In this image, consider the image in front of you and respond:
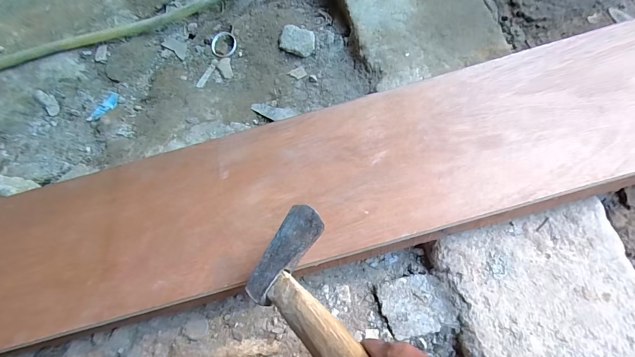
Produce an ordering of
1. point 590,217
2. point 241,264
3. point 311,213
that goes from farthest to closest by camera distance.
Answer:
point 590,217 > point 241,264 > point 311,213

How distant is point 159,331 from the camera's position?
48.3 cm

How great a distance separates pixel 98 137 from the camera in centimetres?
65.4

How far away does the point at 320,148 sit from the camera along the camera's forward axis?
50.2 centimetres

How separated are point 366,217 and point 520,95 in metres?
0.307

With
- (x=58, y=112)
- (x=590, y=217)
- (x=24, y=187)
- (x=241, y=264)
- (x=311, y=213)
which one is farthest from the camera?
(x=58, y=112)

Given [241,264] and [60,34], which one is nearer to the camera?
[241,264]

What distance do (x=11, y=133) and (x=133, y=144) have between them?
0.282 metres

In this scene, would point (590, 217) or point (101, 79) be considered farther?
point (101, 79)

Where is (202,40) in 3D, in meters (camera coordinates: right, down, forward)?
(-0.250, -0.302, 0.719)

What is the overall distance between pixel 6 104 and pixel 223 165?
53.9 centimetres

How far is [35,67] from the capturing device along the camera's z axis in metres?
0.697

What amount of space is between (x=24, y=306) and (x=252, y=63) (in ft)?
1.752

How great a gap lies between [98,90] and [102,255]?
0.412 m

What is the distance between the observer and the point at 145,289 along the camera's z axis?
16.49 inches

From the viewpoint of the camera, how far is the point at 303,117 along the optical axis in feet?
1.765

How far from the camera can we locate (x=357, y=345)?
10.91 inches

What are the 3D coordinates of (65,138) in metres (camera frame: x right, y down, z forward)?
(-0.508, -0.082, 0.666)

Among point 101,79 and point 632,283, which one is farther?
point 101,79

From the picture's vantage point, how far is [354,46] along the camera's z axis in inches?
24.35

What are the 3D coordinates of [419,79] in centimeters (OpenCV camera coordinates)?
(17.4, -16.8, 56.0)

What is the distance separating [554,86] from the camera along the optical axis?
1.623ft

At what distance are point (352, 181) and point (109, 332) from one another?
16.58 inches
